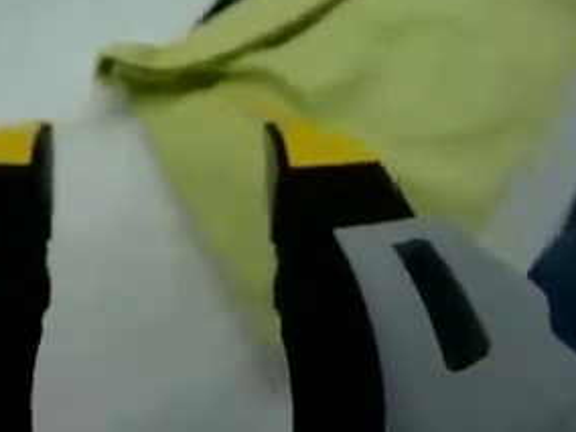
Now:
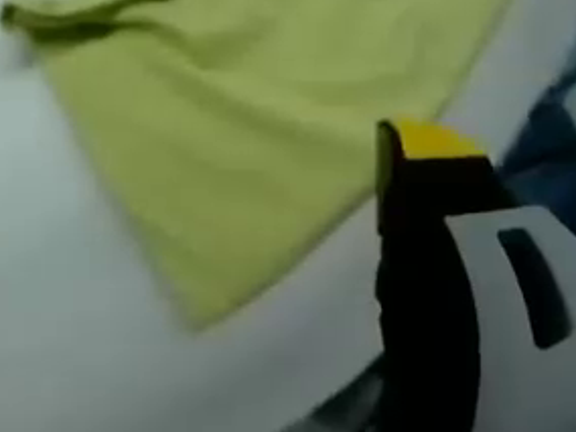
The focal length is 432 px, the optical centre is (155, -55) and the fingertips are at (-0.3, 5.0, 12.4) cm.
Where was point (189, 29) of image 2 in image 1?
[299, 78]
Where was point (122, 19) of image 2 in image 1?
[232, 69]
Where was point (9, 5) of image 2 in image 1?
[106, 57]
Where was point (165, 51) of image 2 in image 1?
[275, 102]
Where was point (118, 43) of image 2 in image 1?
[225, 94]
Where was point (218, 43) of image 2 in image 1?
[326, 93]
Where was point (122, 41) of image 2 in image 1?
[230, 92]
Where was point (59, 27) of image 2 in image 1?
[162, 80]
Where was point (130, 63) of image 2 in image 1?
[239, 116]
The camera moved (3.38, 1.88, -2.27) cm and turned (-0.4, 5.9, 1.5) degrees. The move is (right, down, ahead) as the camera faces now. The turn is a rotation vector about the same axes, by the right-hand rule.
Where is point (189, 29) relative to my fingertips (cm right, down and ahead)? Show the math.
Same point in image 1: (299, 78)
Lens distortion: too large to triangulate
Depth ≈ 22.4 cm
Right of the camera = (x - centre x) · depth / focal length = (189 - 155) · 22.4 / 432 = 1.8 cm
Down from the camera = (y - centre y) · depth / focal length = (29 - (-55)) · 22.4 / 432 = 4.4 cm
From the fingertips = (right, down, depth) - fingertips = (1.8, 4.4, 22.4) - (-0.3, 5.0, 12.4) = (2.1, -0.6, 10.0) cm
Would the fingertips close on that exact spot? no
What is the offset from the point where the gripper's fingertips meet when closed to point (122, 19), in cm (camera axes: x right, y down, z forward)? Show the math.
Same point in image 1: (232, 69)
Lens distortion: small
Without the rotation = (232, 69) rotated by (0.4, -5.9, -1.5) degrees = (190, 63)
Disparity in x = 190 - 122 = 68 px
Pixels from centre = 190 - 155 = 35 px
Depth = (focal length · move right - pixels from centre · move ahead) / disparity = (432 · 3.38 - 35 · (-2.27)) / 68 = (1460.16 - (-79.45)) / 68 = 1539.61 / 68 = 22.6 cm
Right of the camera = (x - centre x) · depth / focal length = (122 - 155) · 22.6 / 432 = -1.7 cm
Down from the camera = (y - centre y) · depth / focal length = (19 - (-55)) · 22.6 / 432 = 3.9 cm
From the fingertips = (right, down, depth) - fingertips = (-1.7, 3.9, 22.6) - (-0.3, 5.0, 12.4) = (-1.4, -1.1, 10.2) cm
Would the fingertips close on that exact spot? no
